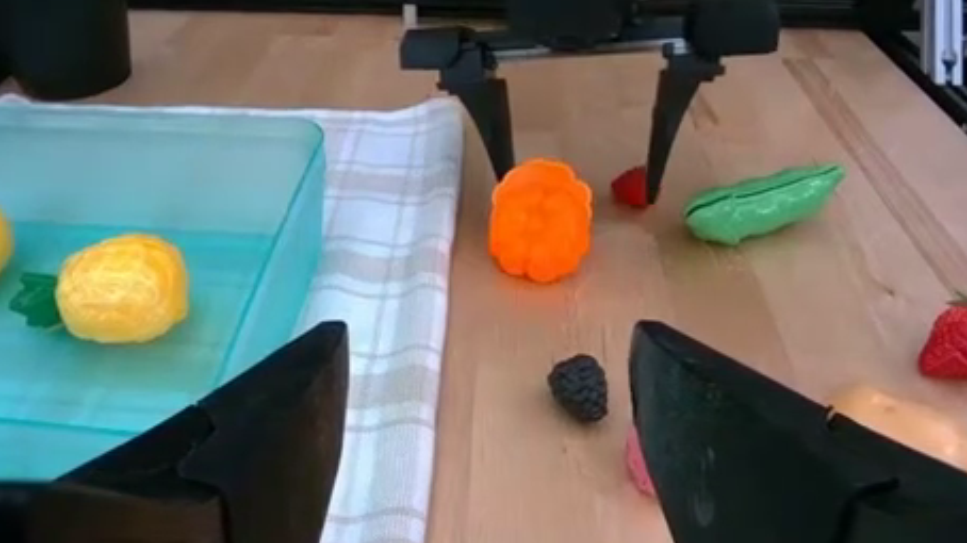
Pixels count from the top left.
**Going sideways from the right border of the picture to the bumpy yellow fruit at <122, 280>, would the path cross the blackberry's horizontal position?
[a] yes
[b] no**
a

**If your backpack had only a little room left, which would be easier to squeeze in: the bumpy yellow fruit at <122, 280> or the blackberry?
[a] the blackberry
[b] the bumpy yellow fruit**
a

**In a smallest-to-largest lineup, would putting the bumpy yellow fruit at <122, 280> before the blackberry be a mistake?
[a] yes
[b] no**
a

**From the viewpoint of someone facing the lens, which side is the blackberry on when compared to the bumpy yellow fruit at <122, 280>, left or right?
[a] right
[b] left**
b

